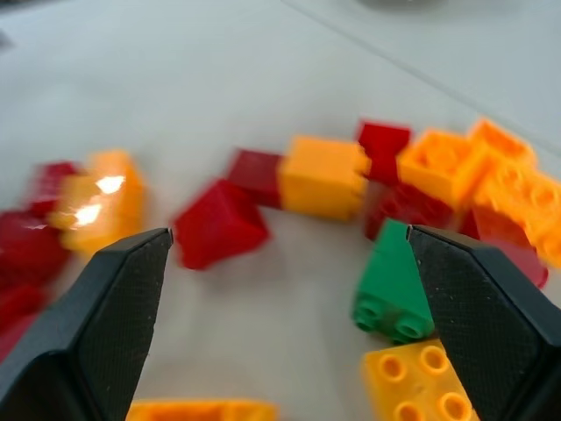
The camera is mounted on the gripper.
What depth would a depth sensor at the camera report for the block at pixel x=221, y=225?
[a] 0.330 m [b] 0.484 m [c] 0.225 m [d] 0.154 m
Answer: [d] 0.154 m
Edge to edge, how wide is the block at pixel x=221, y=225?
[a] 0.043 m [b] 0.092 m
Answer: [a] 0.043 m
